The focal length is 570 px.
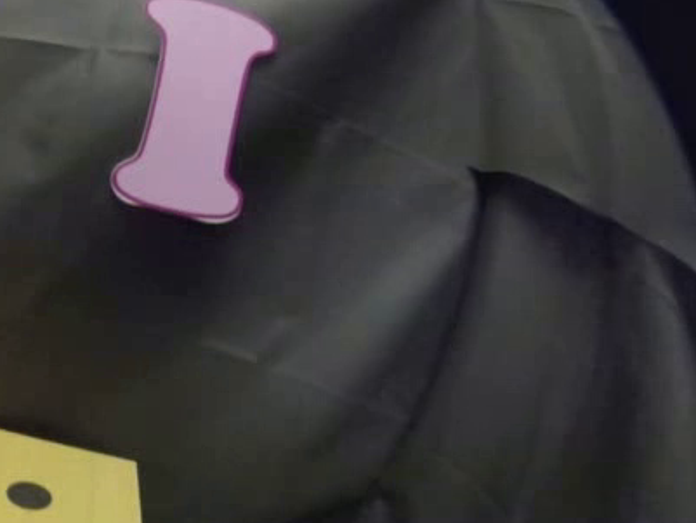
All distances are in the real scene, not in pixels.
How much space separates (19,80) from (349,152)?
0.441 m

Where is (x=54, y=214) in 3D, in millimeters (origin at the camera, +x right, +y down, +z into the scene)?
(-356, -81, 658)

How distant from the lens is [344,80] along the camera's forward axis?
2.629 feet

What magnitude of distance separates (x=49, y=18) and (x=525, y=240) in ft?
2.355

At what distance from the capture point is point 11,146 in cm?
63.1

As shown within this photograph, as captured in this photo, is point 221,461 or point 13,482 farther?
point 221,461

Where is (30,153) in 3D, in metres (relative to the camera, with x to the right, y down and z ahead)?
(-0.371, -0.175, 0.639)

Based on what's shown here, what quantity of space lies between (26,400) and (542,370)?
73.6cm

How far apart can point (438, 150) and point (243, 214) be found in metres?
0.333

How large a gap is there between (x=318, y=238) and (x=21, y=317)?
0.420 meters

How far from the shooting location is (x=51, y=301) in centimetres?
66.8

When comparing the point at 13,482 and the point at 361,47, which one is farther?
the point at 361,47

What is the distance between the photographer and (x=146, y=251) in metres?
0.707

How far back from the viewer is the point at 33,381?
67.0 centimetres

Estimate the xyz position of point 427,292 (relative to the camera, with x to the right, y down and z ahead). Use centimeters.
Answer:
(12.0, 4.5, 87.0)

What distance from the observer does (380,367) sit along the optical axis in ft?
2.807

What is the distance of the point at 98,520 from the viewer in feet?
1.837

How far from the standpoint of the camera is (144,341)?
720 mm

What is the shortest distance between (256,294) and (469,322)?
1.108 ft

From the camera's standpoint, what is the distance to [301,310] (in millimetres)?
798
